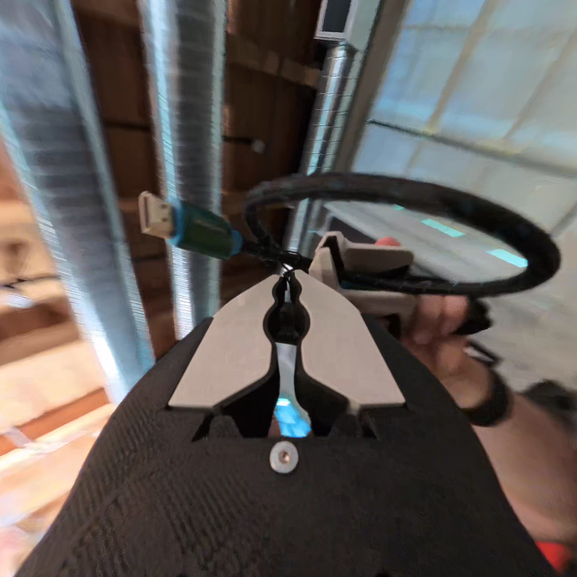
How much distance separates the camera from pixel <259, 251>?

13 cm

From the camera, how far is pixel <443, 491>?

5 cm

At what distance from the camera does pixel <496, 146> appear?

208 cm

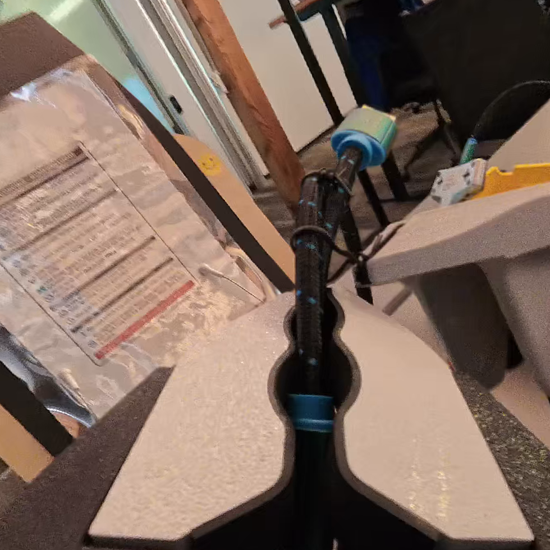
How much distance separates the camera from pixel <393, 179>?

280 cm

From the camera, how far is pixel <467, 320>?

15 cm

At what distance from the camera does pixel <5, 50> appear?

52 cm

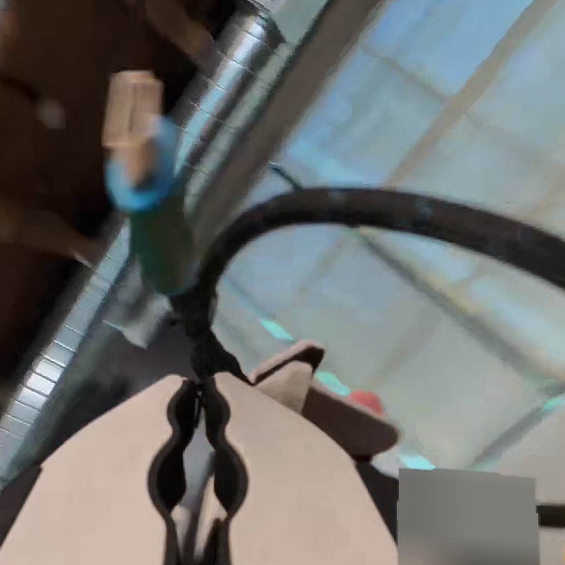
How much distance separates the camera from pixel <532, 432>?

258 cm

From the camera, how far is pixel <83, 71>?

285 cm

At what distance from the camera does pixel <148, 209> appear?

9 cm

